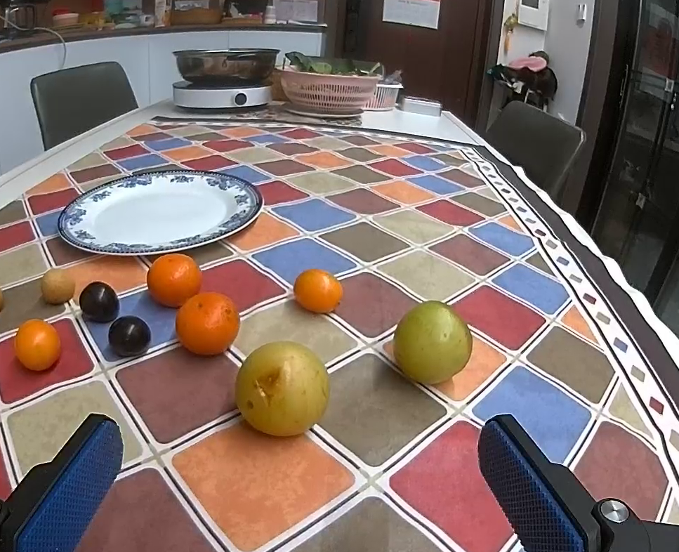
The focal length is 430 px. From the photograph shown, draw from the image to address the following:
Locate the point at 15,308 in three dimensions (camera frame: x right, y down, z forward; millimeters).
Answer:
(-250, 24, 266)

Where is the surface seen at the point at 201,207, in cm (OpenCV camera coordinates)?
(-14.5, -7.4, 44.0)

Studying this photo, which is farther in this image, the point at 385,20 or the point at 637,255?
the point at 385,20

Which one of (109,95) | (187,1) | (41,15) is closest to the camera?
(109,95)

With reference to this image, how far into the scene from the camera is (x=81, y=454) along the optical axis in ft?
0.259

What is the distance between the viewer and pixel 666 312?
1278 mm

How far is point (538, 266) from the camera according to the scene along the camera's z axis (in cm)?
41.8

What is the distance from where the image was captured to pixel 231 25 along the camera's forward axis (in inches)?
72.57

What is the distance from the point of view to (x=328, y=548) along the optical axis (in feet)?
0.527

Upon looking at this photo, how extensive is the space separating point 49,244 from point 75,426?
0.242 m

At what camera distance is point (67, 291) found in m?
0.278

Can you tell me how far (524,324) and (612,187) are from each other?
183.6cm

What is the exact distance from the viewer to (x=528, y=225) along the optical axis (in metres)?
0.513

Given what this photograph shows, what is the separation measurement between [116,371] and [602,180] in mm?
2146

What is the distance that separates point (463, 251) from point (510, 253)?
0.185 feet

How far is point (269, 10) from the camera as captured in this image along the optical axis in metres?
1.955

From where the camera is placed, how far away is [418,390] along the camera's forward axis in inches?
9.95

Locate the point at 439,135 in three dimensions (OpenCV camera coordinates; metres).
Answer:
(0.229, -0.313, 0.920)

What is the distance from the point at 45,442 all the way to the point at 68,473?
15.4 centimetres

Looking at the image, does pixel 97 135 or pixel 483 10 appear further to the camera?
pixel 483 10

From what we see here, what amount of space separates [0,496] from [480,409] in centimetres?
27.1

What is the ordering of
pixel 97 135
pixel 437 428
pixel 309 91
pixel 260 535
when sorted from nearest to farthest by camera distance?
1. pixel 260 535
2. pixel 437 428
3. pixel 97 135
4. pixel 309 91

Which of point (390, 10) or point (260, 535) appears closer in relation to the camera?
point (260, 535)
